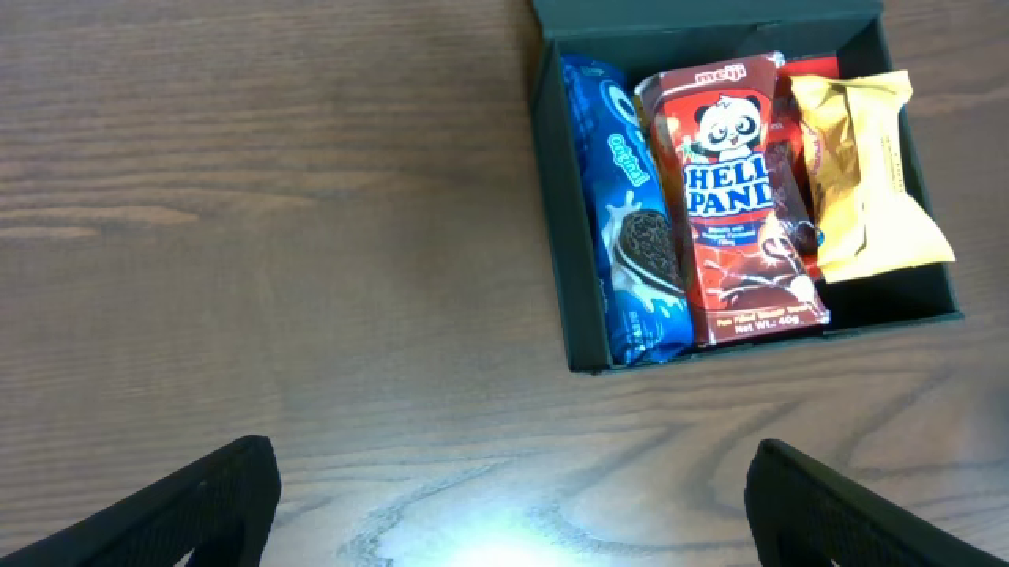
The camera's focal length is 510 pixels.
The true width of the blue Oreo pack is 1.5 inches.
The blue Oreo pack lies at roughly 9.4 inches from the camera.
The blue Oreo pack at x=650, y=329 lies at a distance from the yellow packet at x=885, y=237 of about 5.5 inches.
